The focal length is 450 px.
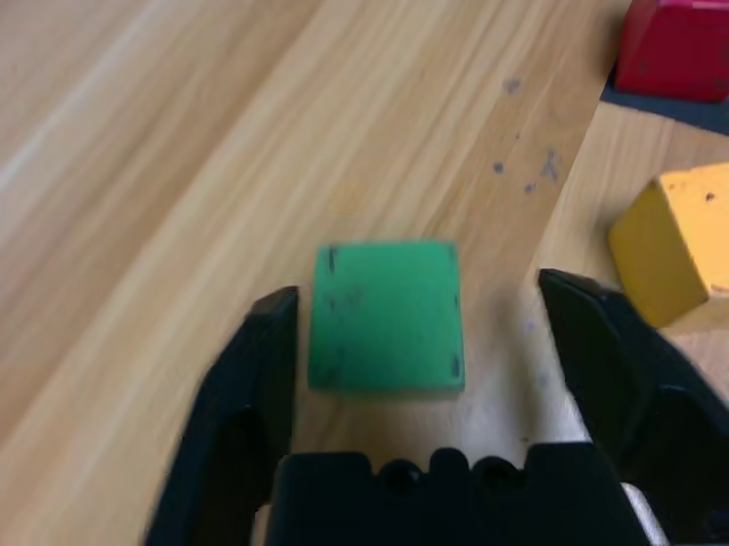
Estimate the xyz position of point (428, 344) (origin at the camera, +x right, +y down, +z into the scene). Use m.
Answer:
(0.016, 0.017, 0.111)

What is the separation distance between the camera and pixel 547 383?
0.142 m

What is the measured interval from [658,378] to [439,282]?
55 millimetres

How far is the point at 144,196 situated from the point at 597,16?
0.212m

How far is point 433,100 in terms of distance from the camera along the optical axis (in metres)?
0.189

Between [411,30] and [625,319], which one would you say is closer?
[625,319]

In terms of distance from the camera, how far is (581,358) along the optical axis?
99 millimetres

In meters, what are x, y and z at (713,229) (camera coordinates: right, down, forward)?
(0.095, -0.013, 0.121)

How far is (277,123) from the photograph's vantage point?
0.192 m

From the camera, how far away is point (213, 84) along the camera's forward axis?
0.670 ft

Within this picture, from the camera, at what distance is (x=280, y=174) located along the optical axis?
182 mm

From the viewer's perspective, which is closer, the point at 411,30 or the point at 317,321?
the point at 317,321

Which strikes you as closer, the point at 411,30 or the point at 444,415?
the point at 444,415

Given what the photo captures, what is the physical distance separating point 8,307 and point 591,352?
0.651ft

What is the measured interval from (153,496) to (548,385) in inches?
5.07

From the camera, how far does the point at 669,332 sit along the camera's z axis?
13.7cm

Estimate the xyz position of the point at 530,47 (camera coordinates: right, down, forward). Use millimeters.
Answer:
(73, -100, 195)

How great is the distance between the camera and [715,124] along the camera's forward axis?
0.171m

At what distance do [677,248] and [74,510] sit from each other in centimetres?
19.6

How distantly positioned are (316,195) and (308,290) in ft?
0.131

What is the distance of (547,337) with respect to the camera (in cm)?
14.7

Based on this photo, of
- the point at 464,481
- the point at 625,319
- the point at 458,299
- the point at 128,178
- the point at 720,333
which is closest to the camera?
the point at 464,481

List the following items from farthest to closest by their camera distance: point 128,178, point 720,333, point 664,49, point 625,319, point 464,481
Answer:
point 128,178 > point 664,49 > point 720,333 > point 625,319 > point 464,481
